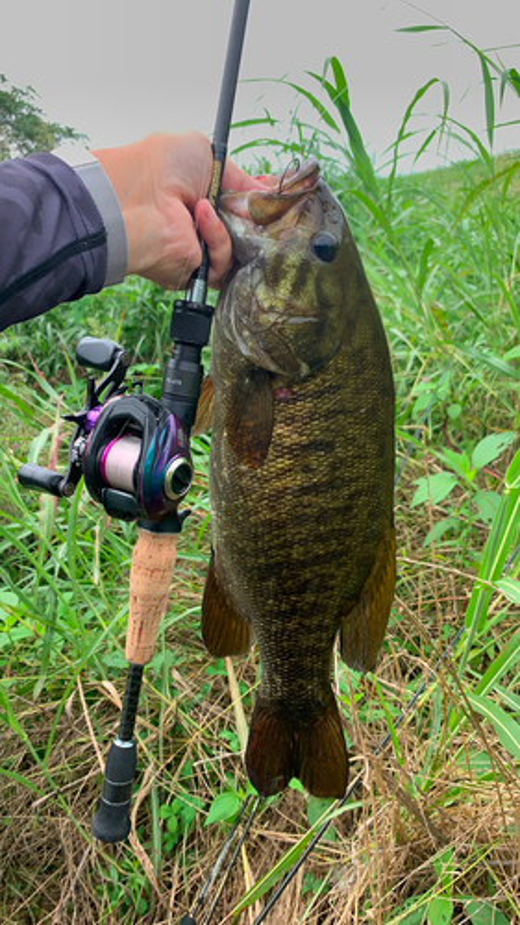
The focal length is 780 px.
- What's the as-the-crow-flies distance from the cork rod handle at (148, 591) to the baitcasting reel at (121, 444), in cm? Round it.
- 13 centimetres
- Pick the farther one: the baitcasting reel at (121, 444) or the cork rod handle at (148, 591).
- the cork rod handle
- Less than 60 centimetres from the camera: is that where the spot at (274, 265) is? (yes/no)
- yes
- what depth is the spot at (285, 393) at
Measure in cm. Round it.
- 47 centimetres
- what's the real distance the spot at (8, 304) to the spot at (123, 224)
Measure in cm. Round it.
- 9 centimetres
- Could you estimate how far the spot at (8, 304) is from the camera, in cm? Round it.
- 49 centimetres
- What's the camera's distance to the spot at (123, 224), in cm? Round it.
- 50 centimetres
